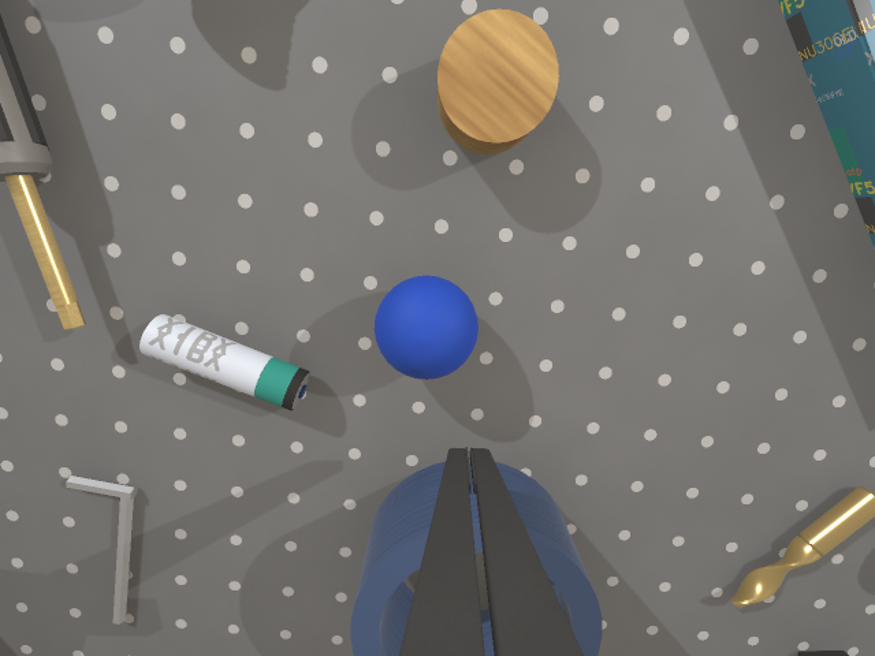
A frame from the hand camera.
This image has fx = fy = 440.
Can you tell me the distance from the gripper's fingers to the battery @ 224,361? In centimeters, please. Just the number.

10

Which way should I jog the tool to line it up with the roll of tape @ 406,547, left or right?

left

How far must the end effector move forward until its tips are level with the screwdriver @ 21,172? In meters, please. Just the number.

0.03

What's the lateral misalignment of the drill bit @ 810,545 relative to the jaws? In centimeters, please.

right: 16

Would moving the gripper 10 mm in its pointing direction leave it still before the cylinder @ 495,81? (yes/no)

Yes

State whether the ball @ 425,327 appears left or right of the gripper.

left

